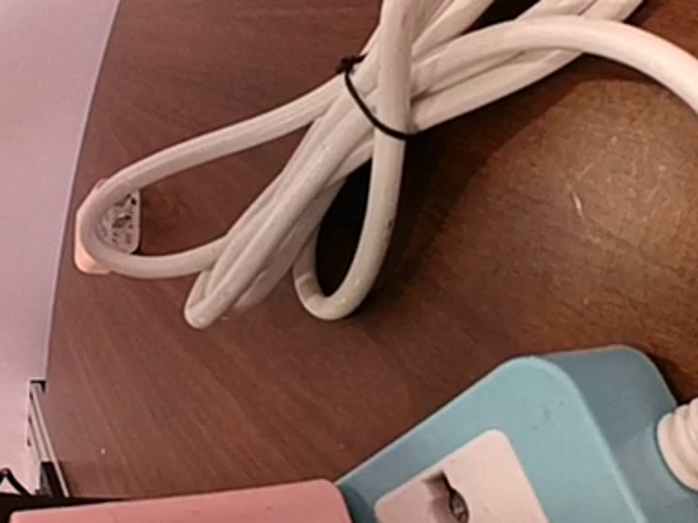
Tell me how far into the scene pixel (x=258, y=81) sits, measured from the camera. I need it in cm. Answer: Close to 24.0 centimeters.
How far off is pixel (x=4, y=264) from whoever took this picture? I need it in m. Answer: About 0.533 meters from the camera.
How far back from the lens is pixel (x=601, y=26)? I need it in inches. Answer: About 4.1 inches from the camera.
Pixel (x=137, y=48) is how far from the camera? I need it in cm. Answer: 39.5 centimeters from the camera.
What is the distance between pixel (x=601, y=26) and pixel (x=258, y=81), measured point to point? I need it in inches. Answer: Straight line: 6.3 inches.
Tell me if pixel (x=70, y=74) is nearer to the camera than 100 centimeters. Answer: Yes
